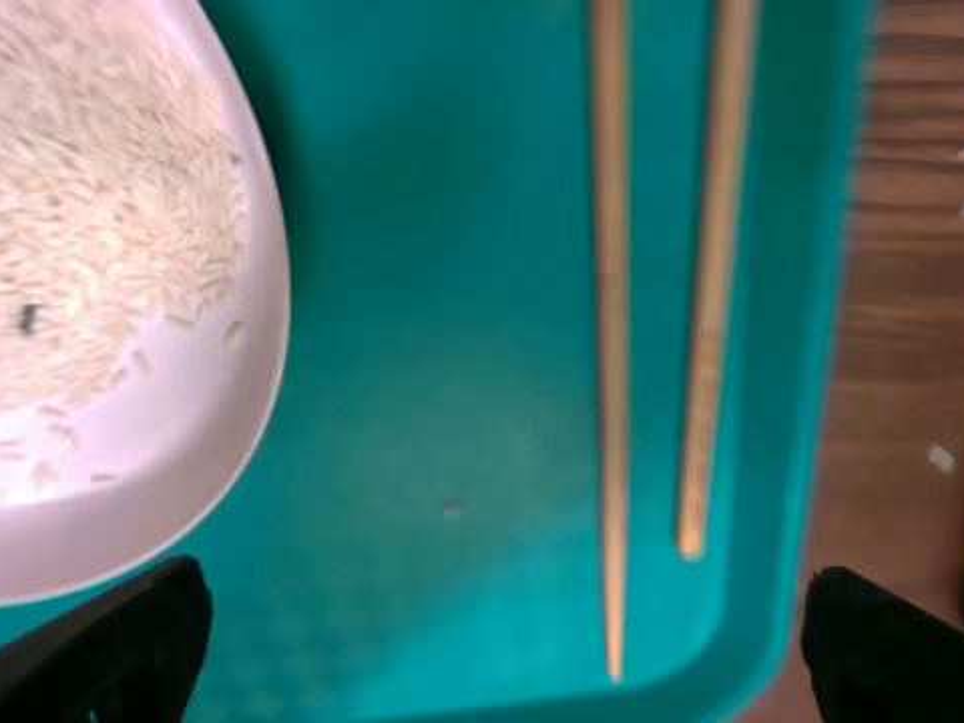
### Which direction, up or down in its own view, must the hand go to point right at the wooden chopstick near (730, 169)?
Up.

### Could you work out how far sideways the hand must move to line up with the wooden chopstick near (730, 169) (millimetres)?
Right by 50 mm.

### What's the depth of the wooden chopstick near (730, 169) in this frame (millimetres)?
146 mm.

